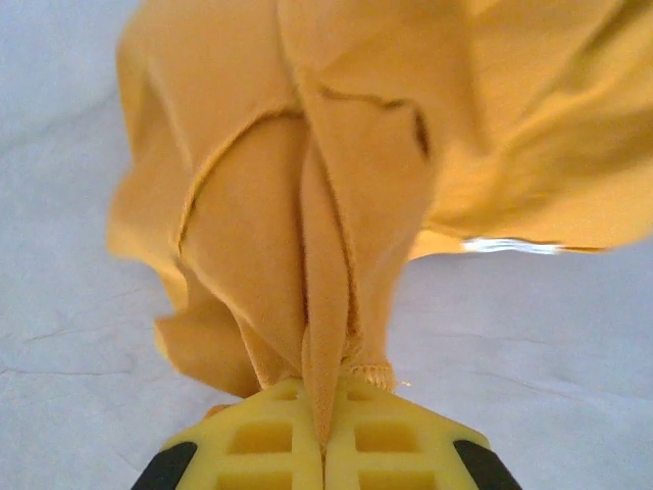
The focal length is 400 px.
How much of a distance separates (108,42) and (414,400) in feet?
0.949

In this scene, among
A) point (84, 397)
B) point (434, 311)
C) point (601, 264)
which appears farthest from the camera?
point (601, 264)

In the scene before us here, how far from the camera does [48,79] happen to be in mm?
232

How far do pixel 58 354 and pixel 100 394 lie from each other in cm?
3.1

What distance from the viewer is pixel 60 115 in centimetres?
23.0

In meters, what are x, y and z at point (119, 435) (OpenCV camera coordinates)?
(-0.108, 0.101, 0.213)

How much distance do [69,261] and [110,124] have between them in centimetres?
8.4

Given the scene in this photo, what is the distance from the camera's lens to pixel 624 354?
28.3 cm

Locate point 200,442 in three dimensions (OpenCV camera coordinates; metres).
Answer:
(-0.019, 0.031, 0.062)

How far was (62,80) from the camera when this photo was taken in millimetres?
233

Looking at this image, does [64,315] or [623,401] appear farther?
[623,401]

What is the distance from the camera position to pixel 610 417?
27.3 centimetres

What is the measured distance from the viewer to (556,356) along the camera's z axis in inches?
10.69

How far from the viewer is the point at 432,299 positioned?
0.259m

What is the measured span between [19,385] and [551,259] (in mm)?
335

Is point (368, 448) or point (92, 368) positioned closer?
point (368, 448)

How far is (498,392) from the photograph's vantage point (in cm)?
26.0

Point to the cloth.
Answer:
[327, 307]
